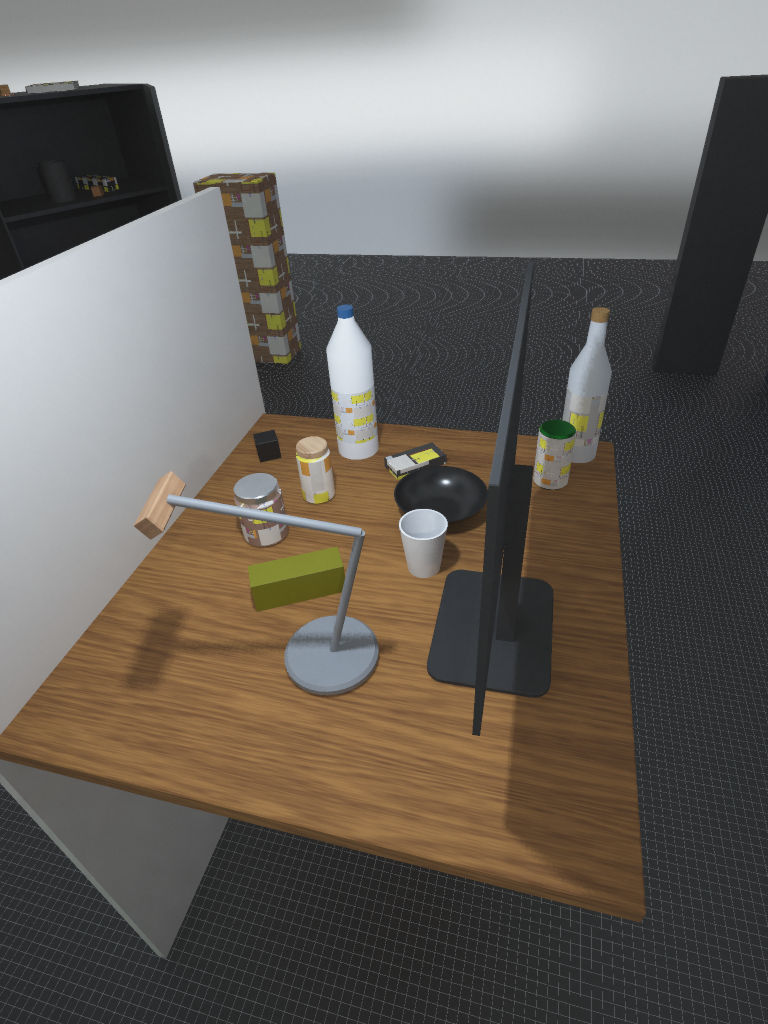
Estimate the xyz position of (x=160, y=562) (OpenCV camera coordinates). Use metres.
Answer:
(-0.394, 0.089, 1.055)

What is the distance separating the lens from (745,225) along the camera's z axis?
279.4 centimetres

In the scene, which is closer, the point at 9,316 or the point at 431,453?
the point at 9,316

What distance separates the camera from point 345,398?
46.76 inches

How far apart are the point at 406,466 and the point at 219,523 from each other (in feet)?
1.25

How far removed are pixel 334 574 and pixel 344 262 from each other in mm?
4908

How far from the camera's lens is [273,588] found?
92.8 cm

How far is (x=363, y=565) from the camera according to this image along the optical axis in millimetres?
1020

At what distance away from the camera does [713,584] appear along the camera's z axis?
206.6 centimetres

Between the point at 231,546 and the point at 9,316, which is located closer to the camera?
the point at 9,316

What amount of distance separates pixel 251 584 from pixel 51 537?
11.32 inches

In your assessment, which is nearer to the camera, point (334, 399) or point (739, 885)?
point (334, 399)

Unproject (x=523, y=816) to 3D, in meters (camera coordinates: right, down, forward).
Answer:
(0.159, 0.347, 0.681)

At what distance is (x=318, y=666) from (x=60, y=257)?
2.178 ft

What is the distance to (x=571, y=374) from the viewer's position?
44.55 inches

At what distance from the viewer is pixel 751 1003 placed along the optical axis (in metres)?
1.19

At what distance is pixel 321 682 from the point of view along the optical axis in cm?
81.7
